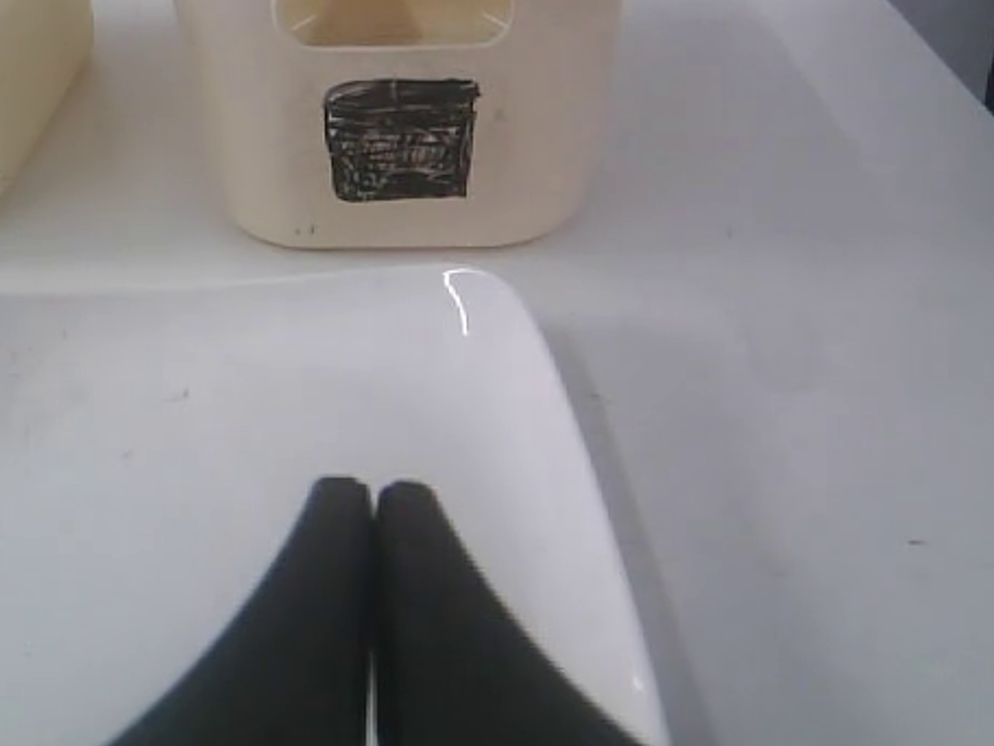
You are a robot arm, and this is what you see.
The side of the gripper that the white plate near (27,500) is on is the left.
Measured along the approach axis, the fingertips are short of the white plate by 0.20 metres.
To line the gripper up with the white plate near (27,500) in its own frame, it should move 0.11 metres to the left and 0.12 metres down.
